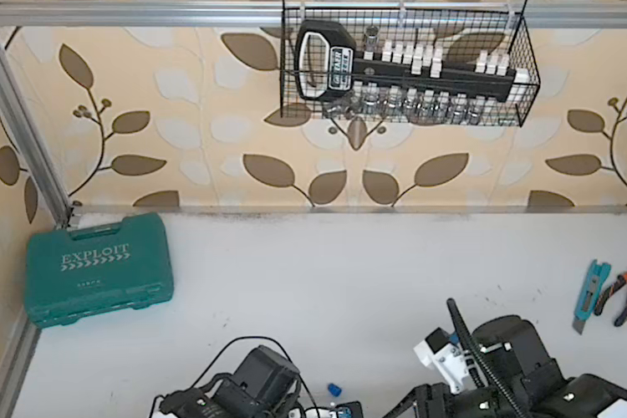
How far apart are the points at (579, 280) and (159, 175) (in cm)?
81.4
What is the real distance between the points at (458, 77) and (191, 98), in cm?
47.3
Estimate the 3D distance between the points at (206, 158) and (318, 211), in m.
0.250
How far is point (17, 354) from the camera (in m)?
1.085
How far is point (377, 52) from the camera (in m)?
0.835
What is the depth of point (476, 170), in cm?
119.2
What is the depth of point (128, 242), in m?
1.115
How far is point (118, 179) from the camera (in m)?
1.209
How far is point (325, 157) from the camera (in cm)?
116.9
